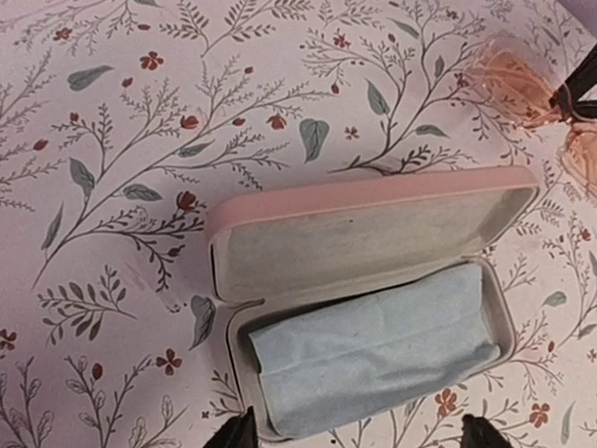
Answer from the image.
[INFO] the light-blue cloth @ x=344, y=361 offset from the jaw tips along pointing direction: 9 cm
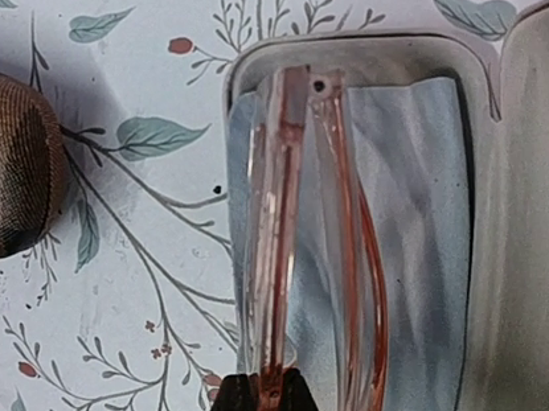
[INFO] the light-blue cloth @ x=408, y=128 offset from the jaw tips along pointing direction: 4 cm
